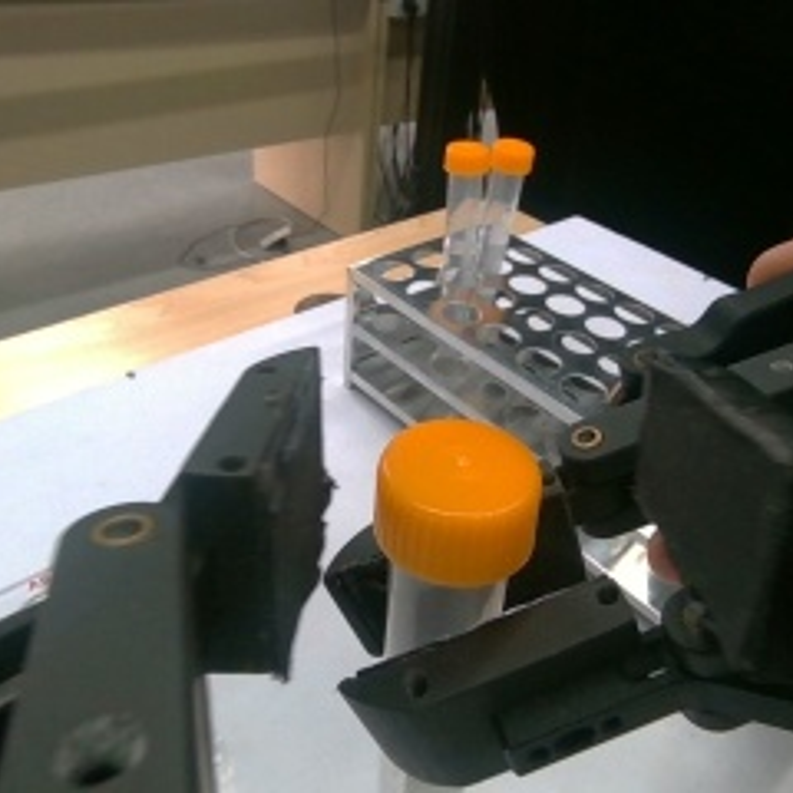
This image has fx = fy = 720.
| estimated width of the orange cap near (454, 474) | 1.9 centimeters |
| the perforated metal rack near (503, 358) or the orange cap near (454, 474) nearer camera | the orange cap |
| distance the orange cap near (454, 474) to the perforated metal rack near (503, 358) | 21.3 centimeters |
